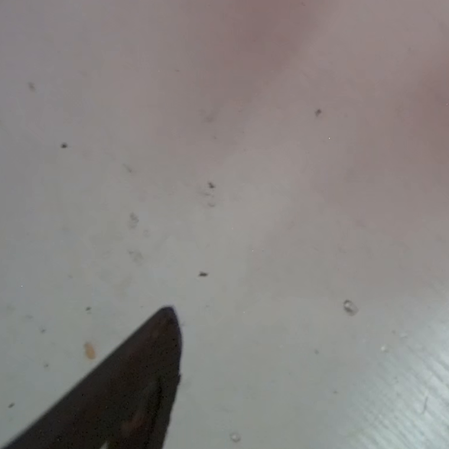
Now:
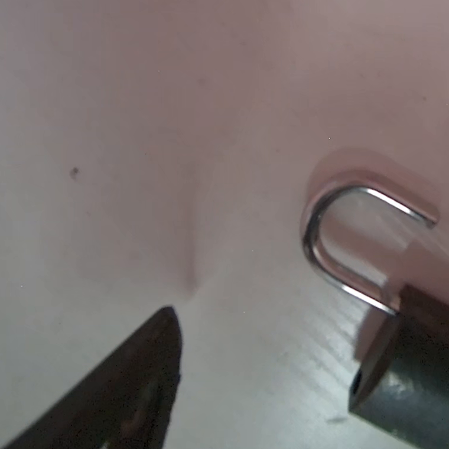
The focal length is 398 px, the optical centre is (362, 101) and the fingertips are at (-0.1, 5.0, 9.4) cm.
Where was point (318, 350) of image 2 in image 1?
out of view
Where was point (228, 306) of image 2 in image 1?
[417, 211]
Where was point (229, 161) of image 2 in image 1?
[427, 102]
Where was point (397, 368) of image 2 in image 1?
out of view
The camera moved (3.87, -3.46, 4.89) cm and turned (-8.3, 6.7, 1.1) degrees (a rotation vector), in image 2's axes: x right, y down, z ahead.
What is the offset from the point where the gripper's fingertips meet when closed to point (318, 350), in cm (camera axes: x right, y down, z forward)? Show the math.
Match in image 1: out of view, so can't triangulate
Depth by eye: about 10.5 cm
Right of the camera: about -1.1 cm
Down from the camera: about 6.1 cm
From the fingertips = (right, down, depth) - fingertips = (-1.1, 6.1, 10.5) - (-0.1, 5.0, 9.4) = (-1.0, 1.1, 1.1) cm
Between the fingers? maybe
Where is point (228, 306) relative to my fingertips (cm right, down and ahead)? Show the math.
Match in image 1: (417, 211)
Lens distortion: small
With the camera's turn undone = (417, 211) rotated by (8.3, -6.7, -1.1) degrees = (371, 150)
Shift in y = 150 - 306 = -156 px
Pixels from centre = 150 - 101 = 49 px
Depth = (focal length * move down - pixels from centre * move ahead) / shift = (398 * (-3.46) - 49 * 4.89) / (-156) = (-1377.08 - 239.61) / (-156) = -1616.69 / (-156) = 10.4 cm
Right of the camera: about -3.5 cm
Down from the camera: about 5.0 cm
From the fingertips = (right, down, depth) - fingertips = (-3.5, 5.0, 10.4) - (-0.1, 5.0, 9.4) = (-3.4, 0.0, 1.0) cm
Between the fingers? maybe
